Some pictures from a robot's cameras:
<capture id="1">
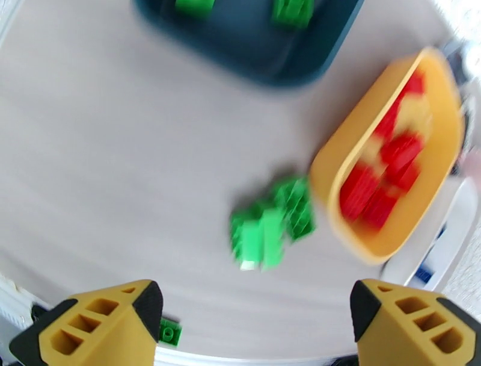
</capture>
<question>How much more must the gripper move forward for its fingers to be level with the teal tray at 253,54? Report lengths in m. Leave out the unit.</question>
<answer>0.184</answer>
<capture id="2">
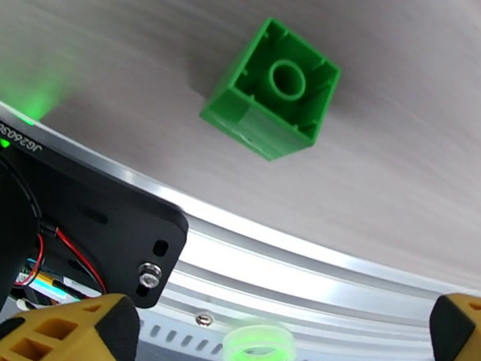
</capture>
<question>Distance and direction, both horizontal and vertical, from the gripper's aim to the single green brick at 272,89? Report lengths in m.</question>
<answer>left 0.003, up 0.055</answer>
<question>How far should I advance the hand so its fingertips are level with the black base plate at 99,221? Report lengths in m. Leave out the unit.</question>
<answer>0.055</answer>
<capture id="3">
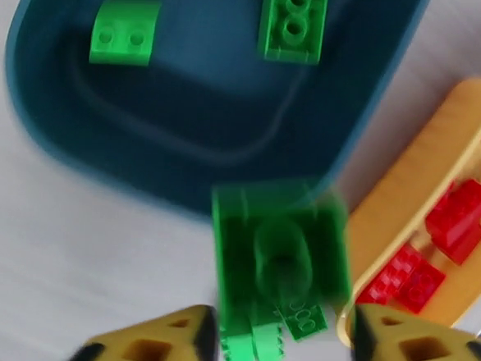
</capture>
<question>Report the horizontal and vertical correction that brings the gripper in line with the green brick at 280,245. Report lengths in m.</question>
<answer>left 0.001, up 0.025</answer>
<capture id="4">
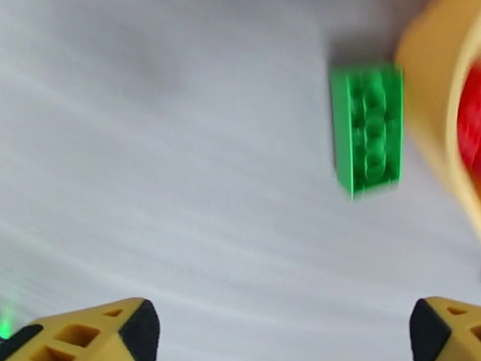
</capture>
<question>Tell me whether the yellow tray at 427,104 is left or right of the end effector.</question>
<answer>right</answer>
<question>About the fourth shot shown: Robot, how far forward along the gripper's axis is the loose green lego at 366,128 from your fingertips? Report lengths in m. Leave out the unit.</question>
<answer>0.096</answer>
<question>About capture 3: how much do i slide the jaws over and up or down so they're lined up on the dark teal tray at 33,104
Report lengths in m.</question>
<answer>left 0.105, up 0.050</answer>
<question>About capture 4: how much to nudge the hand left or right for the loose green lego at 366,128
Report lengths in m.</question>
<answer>right 0.044</answer>
